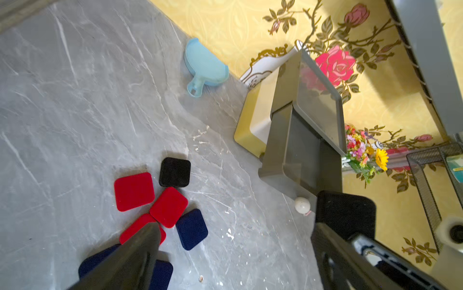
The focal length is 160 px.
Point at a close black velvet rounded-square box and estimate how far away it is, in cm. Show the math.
Pixel: (174, 175)
Edge pixels: (160, 171), (189, 174)
Size in the image = sqrt((189 - 160)**2 + (174 - 171)**2) = 29 px
Actual size ~ 6.0 cm
Distance from the camera = focal length * actual size / size in the image = 160 * 6.0 / 29 = 33.1 cm
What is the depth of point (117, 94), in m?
0.33
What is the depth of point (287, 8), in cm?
40.1
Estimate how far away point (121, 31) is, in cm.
37.2
